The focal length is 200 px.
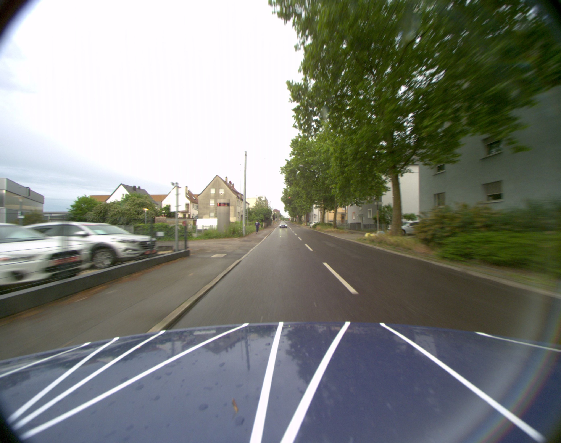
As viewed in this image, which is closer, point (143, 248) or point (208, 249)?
point (143, 248)

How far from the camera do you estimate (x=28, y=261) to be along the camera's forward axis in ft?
12.9

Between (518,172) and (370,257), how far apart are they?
879 centimetres

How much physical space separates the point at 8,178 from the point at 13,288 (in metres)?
46.6

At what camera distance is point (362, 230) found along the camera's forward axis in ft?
97.9

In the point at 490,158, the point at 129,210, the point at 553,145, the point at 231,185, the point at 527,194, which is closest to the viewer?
the point at 553,145

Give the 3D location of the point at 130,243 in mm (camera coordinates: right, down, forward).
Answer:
(-4971, 656, 6475)

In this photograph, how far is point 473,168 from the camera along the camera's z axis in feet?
39.6

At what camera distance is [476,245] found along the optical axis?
5663 millimetres

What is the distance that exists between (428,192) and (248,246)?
14.9 m

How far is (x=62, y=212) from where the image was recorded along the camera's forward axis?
58.2 m

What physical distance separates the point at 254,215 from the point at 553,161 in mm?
42253

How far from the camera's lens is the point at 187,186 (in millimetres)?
59525

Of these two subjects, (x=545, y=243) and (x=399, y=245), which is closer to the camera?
(x=545, y=243)

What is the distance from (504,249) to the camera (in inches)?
193

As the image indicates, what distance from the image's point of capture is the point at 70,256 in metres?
4.04

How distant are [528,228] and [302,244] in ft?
33.9

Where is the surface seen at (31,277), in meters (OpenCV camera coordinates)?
(-4.99, 1.07, 3.94)

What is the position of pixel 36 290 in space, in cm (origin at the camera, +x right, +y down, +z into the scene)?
(-497, 136, 399)

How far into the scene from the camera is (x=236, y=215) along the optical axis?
150 ft

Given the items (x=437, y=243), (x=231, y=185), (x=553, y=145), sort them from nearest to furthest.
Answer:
(x=437, y=243) → (x=553, y=145) → (x=231, y=185)

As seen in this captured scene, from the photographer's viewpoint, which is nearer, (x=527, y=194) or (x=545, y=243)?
(x=545, y=243)

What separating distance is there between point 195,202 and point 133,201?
60.2 ft
